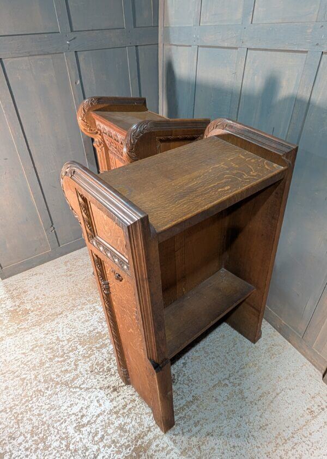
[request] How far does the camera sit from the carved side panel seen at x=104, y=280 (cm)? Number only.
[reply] 123.5
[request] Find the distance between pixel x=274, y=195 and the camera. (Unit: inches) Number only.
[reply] 50.8
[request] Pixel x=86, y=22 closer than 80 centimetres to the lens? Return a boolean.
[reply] False
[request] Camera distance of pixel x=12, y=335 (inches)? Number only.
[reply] 72.9
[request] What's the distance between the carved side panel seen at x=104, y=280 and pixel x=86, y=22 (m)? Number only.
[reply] 1.391
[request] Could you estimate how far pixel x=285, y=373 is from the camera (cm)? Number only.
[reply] 160.9
